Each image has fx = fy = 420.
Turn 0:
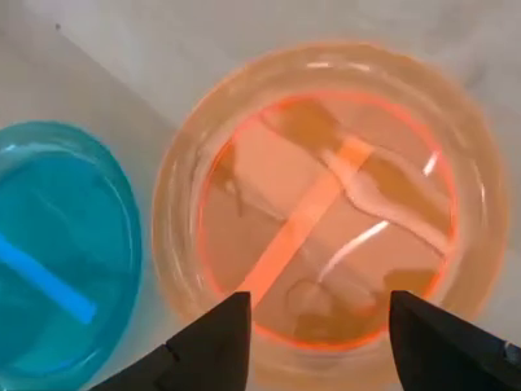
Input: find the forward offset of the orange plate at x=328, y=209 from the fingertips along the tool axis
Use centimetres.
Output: Close to 9.0 cm.
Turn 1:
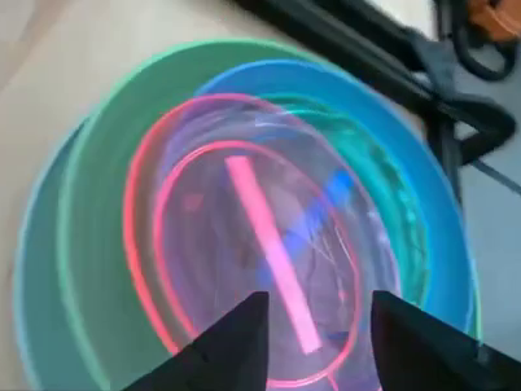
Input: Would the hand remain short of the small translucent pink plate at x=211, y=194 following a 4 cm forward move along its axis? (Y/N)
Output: Y
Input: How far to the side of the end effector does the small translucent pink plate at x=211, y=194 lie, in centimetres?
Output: Maybe 3.9 cm to the left.
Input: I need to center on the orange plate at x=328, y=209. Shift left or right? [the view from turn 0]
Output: Easy: right.
